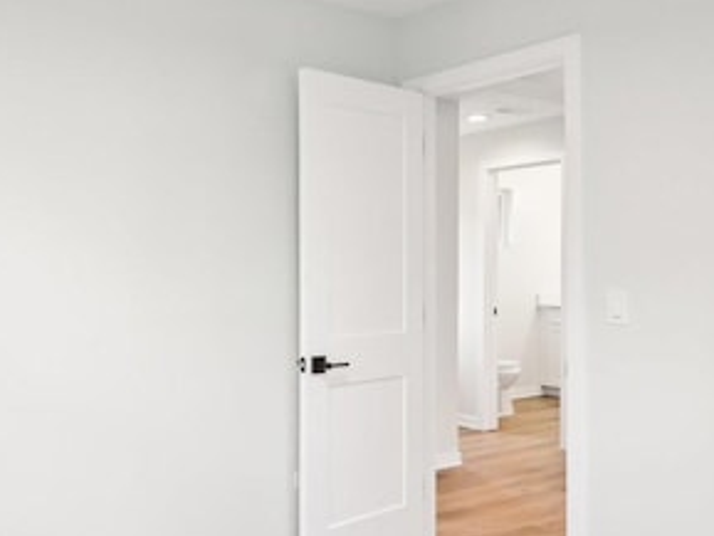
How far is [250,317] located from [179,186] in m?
0.66

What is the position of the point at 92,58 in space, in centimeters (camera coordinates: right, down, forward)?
(-103, -82, 293)

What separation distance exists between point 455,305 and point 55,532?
3.46 meters

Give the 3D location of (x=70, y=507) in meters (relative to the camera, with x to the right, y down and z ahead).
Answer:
(-1.10, 0.92, 2.84)

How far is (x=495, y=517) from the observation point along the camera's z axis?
467 centimetres

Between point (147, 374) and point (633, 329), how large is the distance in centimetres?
185

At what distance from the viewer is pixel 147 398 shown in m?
3.07

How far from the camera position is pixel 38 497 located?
108 inches

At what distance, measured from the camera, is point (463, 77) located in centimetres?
376

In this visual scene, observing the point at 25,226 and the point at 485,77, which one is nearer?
the point at 25,226

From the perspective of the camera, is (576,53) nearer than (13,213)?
No

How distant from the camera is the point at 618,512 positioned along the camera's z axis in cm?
317

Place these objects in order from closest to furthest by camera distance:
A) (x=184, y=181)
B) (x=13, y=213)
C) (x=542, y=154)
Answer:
(x=13, y=213), (x=184, y=181), (x=542, y=154)

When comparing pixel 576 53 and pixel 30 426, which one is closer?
pixel 30 426

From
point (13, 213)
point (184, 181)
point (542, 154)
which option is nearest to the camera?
point (13, 213)

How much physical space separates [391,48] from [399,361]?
157cm

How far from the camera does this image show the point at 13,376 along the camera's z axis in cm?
270

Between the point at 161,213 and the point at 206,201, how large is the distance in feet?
0.74

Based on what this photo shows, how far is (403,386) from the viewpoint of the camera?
149 inches

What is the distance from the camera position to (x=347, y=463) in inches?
138

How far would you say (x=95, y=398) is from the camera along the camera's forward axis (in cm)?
292

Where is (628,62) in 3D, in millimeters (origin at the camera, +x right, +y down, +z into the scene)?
(966, -753, 3166)

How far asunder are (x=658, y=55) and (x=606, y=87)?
0.21 meters
